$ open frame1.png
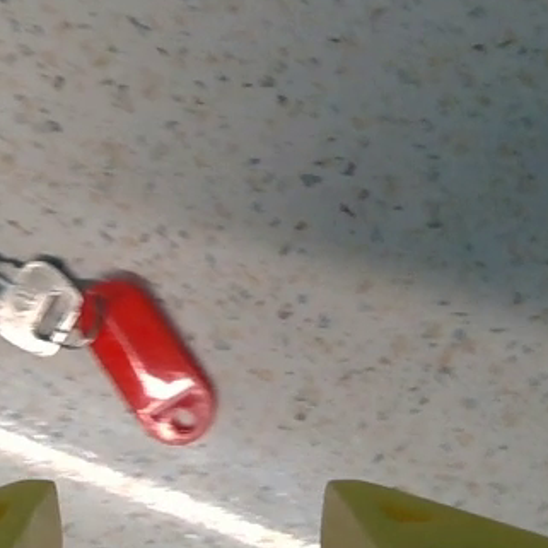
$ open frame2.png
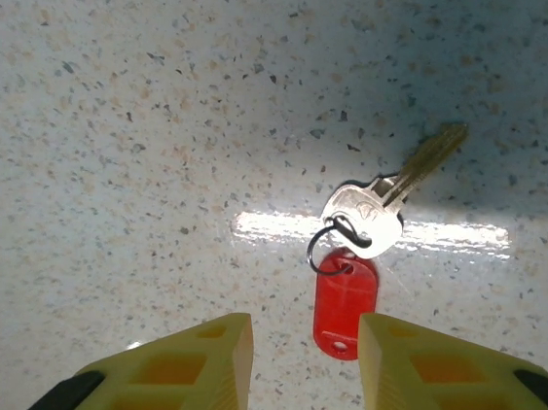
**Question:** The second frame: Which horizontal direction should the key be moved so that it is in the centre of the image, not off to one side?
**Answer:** left

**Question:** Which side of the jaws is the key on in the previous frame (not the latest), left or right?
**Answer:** left

